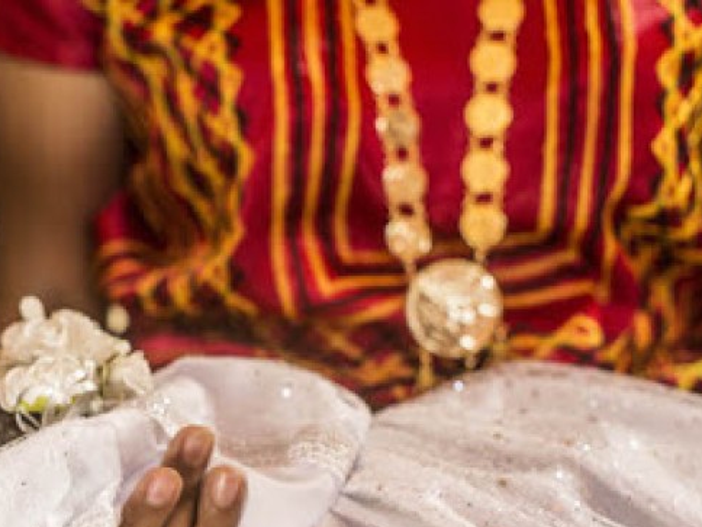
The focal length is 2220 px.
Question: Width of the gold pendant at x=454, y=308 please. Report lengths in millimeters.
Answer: roughly 39 millimeters

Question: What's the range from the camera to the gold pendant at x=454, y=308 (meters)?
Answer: I'd estimate 0.892 meters.

